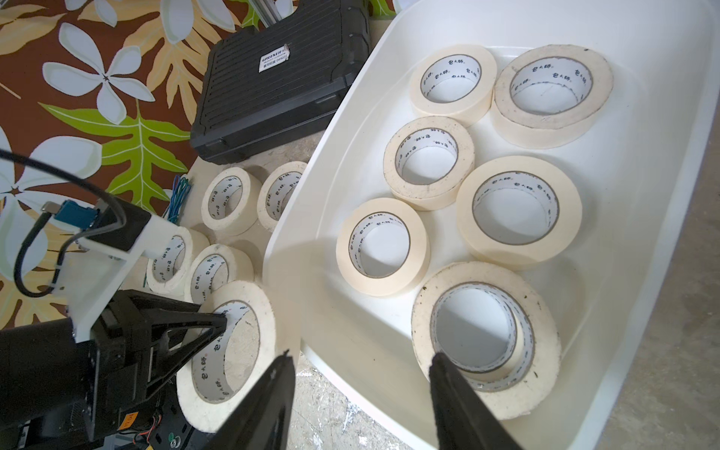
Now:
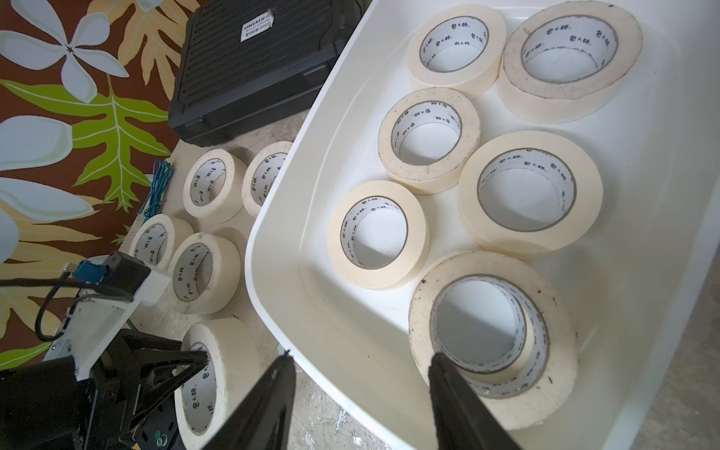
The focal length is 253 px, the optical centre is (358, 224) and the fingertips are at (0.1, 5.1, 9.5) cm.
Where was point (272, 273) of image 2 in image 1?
[287, 280]
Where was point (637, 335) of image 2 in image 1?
[609, 333]
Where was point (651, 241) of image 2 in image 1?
[622, 253]
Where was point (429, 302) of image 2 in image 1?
[429, 306]
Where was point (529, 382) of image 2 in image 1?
[518, 377]
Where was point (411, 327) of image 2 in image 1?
[414, 329]
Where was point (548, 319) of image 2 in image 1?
[533, 320]
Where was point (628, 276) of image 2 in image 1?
[604, 284]
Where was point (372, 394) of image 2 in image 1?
[378, 391]
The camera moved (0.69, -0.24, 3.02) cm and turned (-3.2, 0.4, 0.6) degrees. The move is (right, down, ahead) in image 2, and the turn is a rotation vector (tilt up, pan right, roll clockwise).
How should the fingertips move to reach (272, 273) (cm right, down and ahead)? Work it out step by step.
In image 1: (287, 280)
Lens distortion: small
With the camera's turn undone = (287, 280) rotated by (3.2, -0.4, -0.6) degrees = (286, 266)
Shift in x = 286 - 272 = 14 px
Pixels from centre = 286 - 358 = -72 px
Depth = (focal length * move right - pixels from centre * move ahead) / shift = (253 * 0.69 - (-72) * 3.02) / 14 = (174.57 - (-217.44)) / 14 = 392.01 / 14 = 28.0 cm
Right of the camera ~ -9.5 cm
Down from the camera ~ 5.1 cm
From the fingertips = (right, down, depth) - fingertips = (-9.5, 5.1, 28.0) - (0.1, 5.1, 9.5) = (-9.6, 0.0, 18.5) cm
Would closing now pinch that exact spot? no
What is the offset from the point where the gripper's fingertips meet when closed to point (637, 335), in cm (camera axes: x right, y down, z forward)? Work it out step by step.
In image 1: (609, 333)
Lens distortion: small
With the camera's turn undone = (609, 333) rotated by (3.2, -0.4, -0.6) degrees = (601, 313)
Shift in x = 601 - 637 = -36 px
Pixels from centre = 601 - 358 = 243 px
Depth = (focal length * move right - pixels from centre * move ahead) / shift = (253 * 0.69 - 243 * 3.02) / (-36) = (174.57 - 733.86) / (-36) = -559.29 / (-36) = 15.5 cm
Right of the camera ~ 17.2 cm
Down from the camera ~ 6.3 cm
From the fingertips = (right, down, depth) - fingertips = (17.2, 6.3, 15.5) - (0.1, 5.1, 9.5) = (17.1, 1.2, 6.0) cm
Would closing now pinch that exact spot? no
